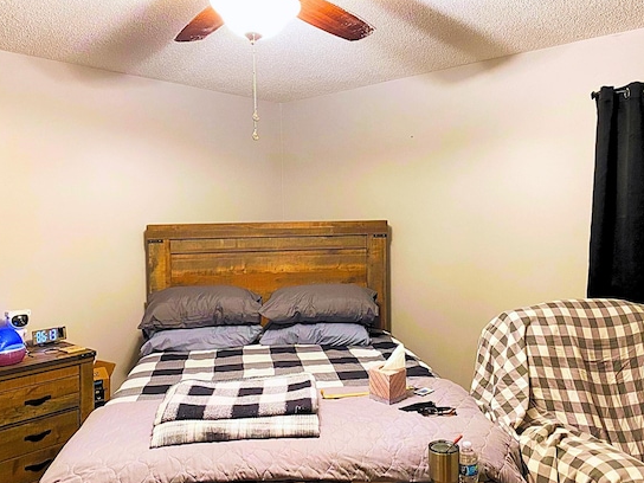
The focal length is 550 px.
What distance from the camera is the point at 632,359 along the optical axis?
2265mm

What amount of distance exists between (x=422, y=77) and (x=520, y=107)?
2.32ft

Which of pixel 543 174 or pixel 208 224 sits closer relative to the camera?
pixel 543 174

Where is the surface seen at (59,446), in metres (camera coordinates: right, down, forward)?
(-1.30, 1.02, 2.79)

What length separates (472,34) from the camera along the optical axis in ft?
9.08

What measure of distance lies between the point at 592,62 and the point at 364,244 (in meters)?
1.70

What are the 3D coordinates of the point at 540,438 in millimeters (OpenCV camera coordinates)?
(790, 712, 1979)

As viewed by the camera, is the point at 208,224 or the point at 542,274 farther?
the point at 208,224

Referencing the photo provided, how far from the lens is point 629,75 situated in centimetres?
272

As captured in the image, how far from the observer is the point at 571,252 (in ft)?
9.65

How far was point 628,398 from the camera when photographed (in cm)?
220

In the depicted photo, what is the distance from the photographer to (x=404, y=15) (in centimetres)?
249

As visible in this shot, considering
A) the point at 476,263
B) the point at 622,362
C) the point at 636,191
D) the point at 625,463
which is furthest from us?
the point at 476,263

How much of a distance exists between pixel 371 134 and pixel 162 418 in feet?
8.28

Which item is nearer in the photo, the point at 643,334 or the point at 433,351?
the point at 643,334

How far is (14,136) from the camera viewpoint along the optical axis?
3.02 meters

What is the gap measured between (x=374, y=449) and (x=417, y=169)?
86.8 inches

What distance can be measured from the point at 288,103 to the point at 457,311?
6.77 ft

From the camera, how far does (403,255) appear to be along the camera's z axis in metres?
3.70

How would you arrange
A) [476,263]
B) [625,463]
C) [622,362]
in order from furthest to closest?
[476,263], [622,362], [625,463]

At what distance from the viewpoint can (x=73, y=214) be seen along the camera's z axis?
3.27 meters

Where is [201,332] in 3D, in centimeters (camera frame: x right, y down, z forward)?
(-68, 51, 313)

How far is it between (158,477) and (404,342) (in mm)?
2318
